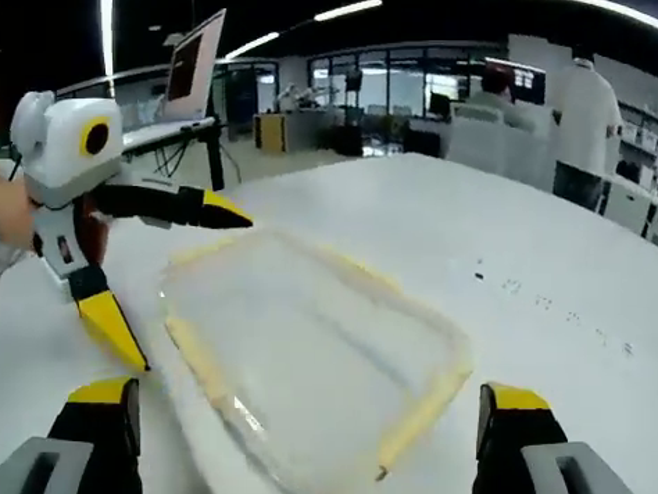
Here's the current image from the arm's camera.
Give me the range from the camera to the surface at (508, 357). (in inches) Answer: roughly 7.8 in
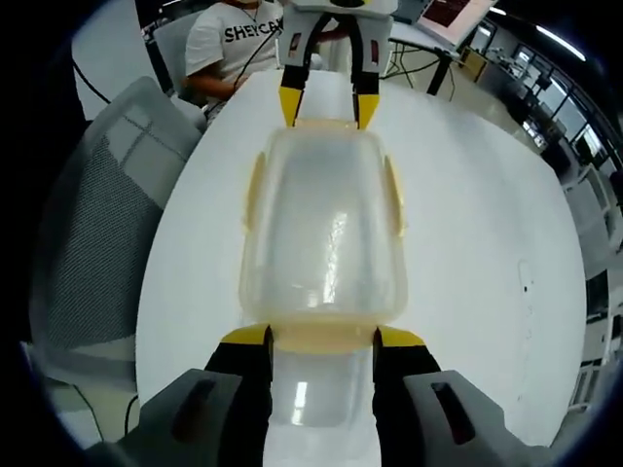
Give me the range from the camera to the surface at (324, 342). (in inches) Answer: roughly 4.4 in
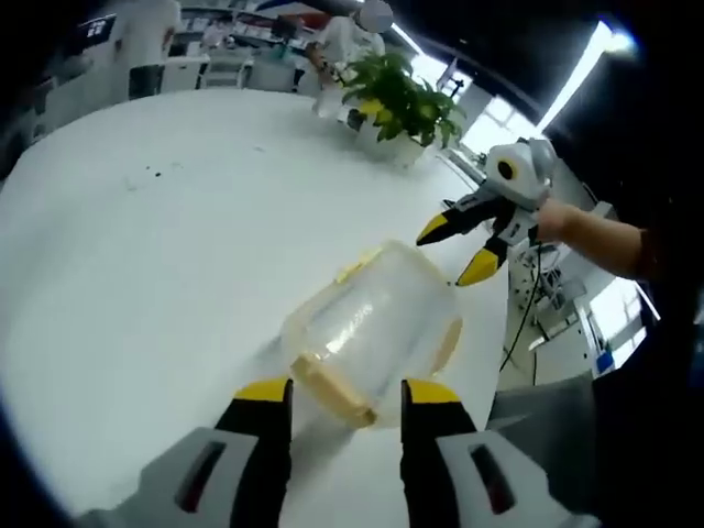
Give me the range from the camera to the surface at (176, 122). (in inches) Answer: roughly 13.2 in
